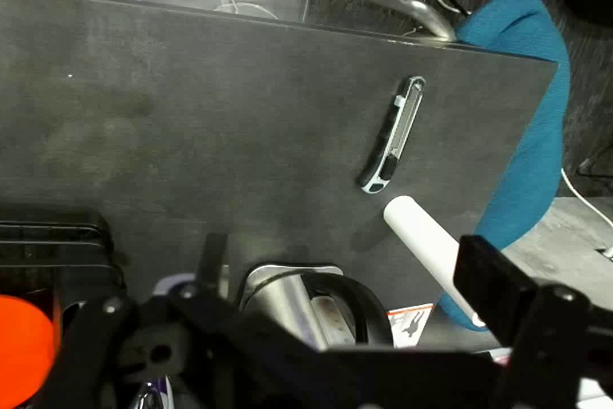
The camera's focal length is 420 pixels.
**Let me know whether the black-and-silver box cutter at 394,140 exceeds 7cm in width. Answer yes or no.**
no

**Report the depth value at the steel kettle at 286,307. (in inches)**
It's 23.0in away.

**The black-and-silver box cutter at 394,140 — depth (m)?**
About 0.544m.

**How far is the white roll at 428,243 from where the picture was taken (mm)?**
559mm.

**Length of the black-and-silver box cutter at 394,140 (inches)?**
Approximately 6.4in.

